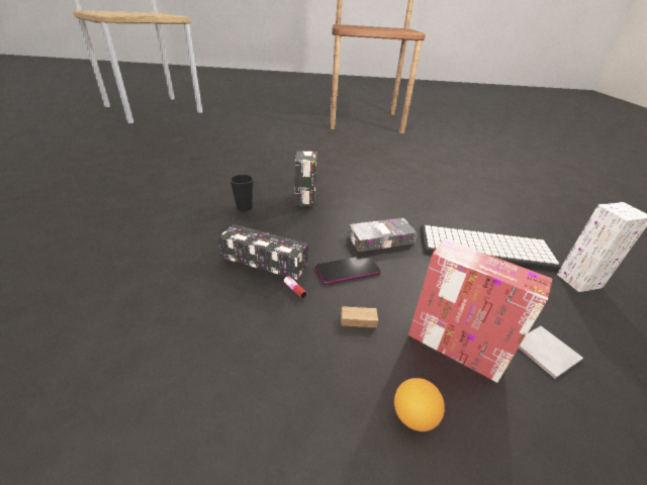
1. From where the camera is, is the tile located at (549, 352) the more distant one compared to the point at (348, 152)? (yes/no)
No
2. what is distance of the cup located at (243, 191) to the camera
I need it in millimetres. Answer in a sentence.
The camera sees the cup located at (243, 191) at a depth of 1012 millimetres.
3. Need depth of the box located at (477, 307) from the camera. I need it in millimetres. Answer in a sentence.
From where the picture was taken, the box located at (477, 307) is about 564 millimetres away.
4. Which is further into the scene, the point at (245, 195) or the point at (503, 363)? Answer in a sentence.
Between the point at (245, 195) and the point at (503, 363), the one lying at greater depth is the point at (245, 195).
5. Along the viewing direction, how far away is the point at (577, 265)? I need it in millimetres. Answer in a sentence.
By my estimate, the point at (577, 265) is 820 millimetres from the camera.
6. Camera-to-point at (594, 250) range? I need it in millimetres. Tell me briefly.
The point at (594, 250) is at a depth of 776 millimetres.
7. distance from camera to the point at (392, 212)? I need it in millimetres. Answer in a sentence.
The range from the camera to the point at (392, 212) is 1102 millimetres.
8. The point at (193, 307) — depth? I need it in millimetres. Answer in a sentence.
In this image, the depth of the point at (193, 307) is roughly 721 millimetres.
